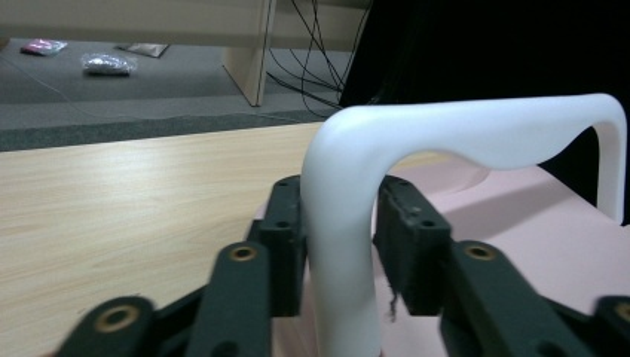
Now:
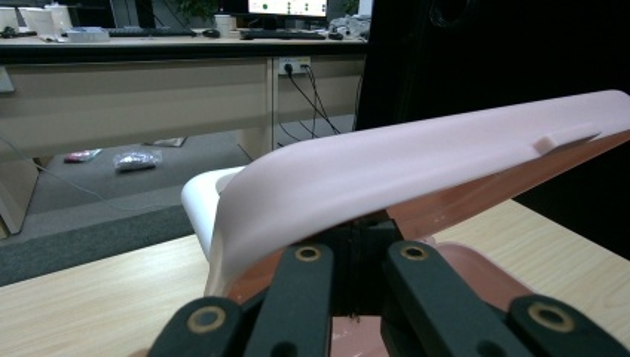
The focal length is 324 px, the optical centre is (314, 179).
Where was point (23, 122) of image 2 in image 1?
out of view
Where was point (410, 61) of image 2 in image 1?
[424, 0]
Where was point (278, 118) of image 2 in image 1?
[271, 41]
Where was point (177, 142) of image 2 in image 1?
[156, 51]
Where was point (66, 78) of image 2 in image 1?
out of view
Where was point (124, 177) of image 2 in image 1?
[92, 81]
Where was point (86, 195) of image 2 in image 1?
[49, 93]
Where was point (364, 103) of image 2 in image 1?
[366, 40]
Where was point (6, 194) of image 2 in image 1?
out of view
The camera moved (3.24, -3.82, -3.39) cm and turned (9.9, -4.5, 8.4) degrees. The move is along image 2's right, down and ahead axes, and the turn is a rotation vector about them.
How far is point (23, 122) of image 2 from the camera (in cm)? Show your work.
In image 1: out of view, so can't triangulate
Depth by eye ≈ 120.1 cm
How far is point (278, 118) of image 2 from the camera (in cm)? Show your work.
In image 1: (271, 41)
Lens distortion: small
Corrected for the turn = (271, 41) rotated by (-9.9, 4.5, -8.4) degrees = (284, 109)
Disparity in y = 109 − 118 = -9 px, too small to triangulate
Depth by eye ≈ 167.4 cm
